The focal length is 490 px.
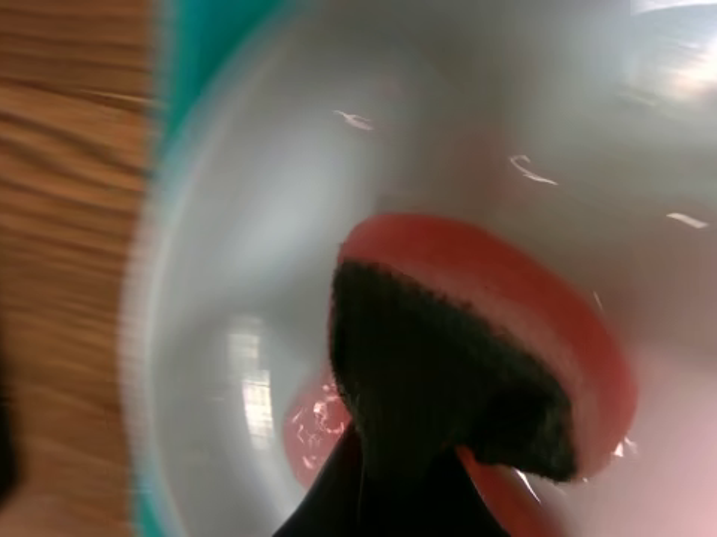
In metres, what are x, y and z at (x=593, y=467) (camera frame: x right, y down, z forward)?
(0.046, 0.039, 0.091)

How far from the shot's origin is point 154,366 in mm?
124

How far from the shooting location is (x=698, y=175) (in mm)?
72

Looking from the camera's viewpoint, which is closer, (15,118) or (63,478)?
(15,118)

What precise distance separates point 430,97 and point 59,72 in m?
0.079

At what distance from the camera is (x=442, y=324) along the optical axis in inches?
3.33

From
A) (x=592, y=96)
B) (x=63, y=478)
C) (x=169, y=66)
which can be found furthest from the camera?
(x=63, y=478)

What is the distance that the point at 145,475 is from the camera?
13.8cm

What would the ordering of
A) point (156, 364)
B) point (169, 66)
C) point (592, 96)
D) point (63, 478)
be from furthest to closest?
point (63, 478)
point (156, 364)
point (169, 66)
point (592, 96)

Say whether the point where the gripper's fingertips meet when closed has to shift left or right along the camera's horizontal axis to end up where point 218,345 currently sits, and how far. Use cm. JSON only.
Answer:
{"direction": "left", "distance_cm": 3.8}

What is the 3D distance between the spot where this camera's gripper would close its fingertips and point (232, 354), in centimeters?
4.2

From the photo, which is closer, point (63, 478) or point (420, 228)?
point (420, 228)

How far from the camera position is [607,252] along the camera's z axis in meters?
0.081

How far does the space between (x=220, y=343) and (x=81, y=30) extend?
71 mm

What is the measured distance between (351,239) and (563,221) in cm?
3.9

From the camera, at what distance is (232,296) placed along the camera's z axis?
10.9 centimetres

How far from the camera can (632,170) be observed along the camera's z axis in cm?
7.6

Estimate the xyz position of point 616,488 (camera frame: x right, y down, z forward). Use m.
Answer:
(0.051, 0.044, 0.091)

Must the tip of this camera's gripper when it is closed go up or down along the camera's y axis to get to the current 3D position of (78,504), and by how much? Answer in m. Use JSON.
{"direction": "down", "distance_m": 0.038}

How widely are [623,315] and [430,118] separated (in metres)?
0.049

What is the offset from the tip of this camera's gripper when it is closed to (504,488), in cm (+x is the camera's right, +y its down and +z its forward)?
(2.3, 1.0, 0.0)

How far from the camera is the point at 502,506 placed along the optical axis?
0.314ft

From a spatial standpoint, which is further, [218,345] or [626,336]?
[218,345]

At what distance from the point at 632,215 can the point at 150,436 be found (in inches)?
4.95

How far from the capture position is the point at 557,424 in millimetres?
88

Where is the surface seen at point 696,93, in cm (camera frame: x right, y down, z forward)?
(5.1, -2.6, 6.9)
